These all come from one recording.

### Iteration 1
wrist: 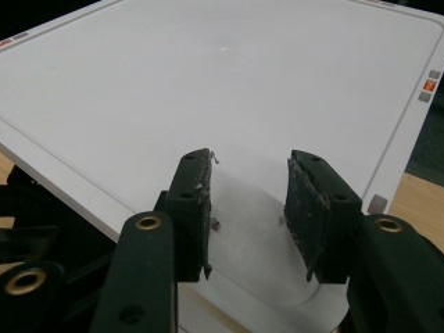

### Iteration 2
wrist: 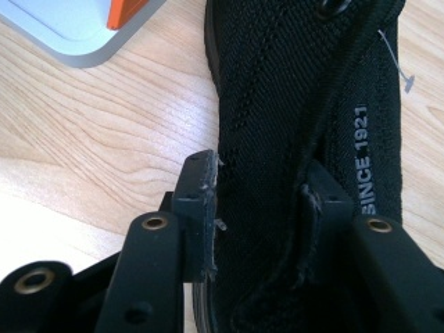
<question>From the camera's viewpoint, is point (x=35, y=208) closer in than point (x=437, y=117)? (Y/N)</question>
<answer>Y</answer>
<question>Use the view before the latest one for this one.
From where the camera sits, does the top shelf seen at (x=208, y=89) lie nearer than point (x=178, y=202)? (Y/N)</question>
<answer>N</answer>
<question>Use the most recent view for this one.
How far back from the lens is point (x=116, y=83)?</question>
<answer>18 cm</answer>
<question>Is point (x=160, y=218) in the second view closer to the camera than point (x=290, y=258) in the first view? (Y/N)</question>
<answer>Y</answer>
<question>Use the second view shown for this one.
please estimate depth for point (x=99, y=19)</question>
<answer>18 cm</answer>
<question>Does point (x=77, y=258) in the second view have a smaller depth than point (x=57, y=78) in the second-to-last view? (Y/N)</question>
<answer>Y</answer>
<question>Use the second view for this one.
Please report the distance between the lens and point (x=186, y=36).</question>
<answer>19 cm</answer>
